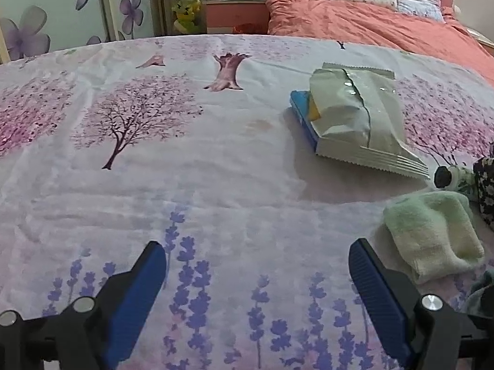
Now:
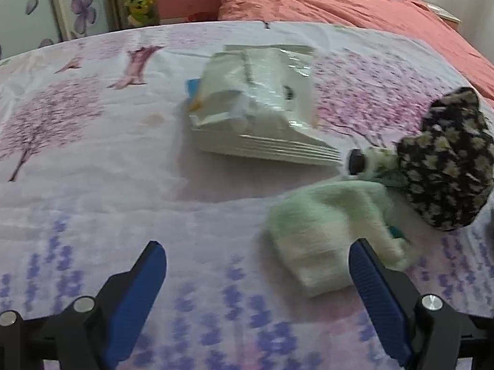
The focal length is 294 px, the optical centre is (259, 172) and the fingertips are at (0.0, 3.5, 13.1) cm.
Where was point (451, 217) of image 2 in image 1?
out of view
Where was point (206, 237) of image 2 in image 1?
[331, 233]
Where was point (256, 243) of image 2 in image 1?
[373, 239]
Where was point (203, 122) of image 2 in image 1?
[327, 132]
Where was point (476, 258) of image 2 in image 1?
out of view
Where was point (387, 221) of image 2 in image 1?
[473, 225]
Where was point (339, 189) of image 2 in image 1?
[441, 197]
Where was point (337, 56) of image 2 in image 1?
[409, 81]
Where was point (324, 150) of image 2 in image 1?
[417, 165]
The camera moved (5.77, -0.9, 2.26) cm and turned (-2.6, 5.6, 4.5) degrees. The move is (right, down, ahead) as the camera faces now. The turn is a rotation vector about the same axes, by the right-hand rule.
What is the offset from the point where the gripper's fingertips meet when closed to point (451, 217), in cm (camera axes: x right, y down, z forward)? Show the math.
Same point in image 1: out of view, so can't triangulate
Depth by eye: about 15.4 cm
Right of the camera: about 12.1 cm
Down from the camera: about 2.8 cm
From the fingertips = (right, down, depth) - fingertips = (12.1, 2.8, 15.4) - (0.0, 3.5, 13.1) = (12.1, -0.7, 2.3) cm
Between the fingers? no
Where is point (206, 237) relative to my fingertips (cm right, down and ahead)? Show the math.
Same point in image 1: (331, 233)
Lens distortion: small
Without the rotation = (331, 233) rotated by (2.6, -5.6, -4.5) degrees = (305, 214)
Disparity in x = 305 - 206 = 99 px
Pixels from centre = 305 - 259 = 46 px
Depth = (focal length * move right - pixels from centre * move ahead) / disparity = (294 * 5.77 - 46 * 2.26) / 99 = (1696.38 - 103.96) / 99 = 1592.42 / 99 = 16.1 cm
Right of the camera = (x - centre x) * depth / focal length = (206 - 259) * 16.1 / 294 = -2.9 cm
Down from the camera = (y - centre y) * depth / focal length = (237 - 172) * 16.1 / 294 = 3.6 cm
From the fingertips = (right, down, depth) - fingertips = (-2.9, 3.6, 16.1) - (0.0, 3.5, 13.1) = (-2.9, 0.1, 3.0) cm
Between the fingers? no
